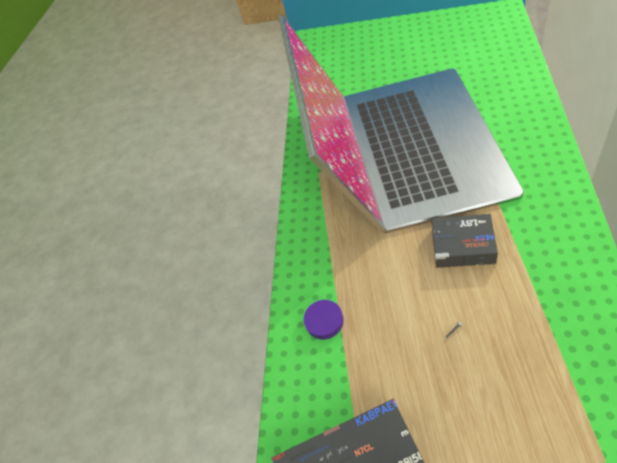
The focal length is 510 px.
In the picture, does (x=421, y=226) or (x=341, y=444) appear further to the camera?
(x=421, y=226)

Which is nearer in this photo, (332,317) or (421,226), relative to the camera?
(332,317)

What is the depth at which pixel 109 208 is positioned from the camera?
2.331 metres

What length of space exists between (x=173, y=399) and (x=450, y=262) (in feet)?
4.264

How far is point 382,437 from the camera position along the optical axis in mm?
584

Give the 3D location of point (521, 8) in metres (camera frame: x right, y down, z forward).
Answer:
(0.453, -0.473, 1.058)

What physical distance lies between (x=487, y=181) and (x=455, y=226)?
11.5 centimetres

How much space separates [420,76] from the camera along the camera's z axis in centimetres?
97.9

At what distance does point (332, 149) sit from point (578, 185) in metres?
0.391

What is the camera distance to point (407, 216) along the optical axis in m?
0.792

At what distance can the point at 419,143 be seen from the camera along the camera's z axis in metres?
0.875

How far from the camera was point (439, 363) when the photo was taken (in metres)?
0.658

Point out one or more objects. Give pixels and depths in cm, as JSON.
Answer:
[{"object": "box", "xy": [464, 241], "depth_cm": 72.3}, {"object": "cap", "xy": [323, 319], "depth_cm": 71.6}, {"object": "laptop", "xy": [399, 143], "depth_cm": 88.5}]

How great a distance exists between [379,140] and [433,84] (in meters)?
0.170

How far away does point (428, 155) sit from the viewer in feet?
2.804

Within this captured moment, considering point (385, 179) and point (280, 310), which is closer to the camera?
point (280, 310)

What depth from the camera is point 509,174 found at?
797 mm

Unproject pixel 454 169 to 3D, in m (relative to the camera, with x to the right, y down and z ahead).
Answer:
(0.241, -0.102, 0.826)
